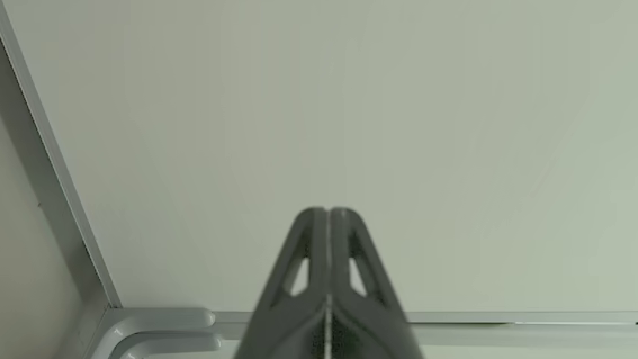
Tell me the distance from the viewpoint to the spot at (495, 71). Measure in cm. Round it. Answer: 64 cm, roughly.
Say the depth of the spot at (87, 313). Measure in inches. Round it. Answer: 38 in.
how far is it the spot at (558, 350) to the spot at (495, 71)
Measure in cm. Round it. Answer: ~51 cm
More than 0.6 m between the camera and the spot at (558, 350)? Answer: Yes
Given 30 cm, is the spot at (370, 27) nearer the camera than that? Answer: No
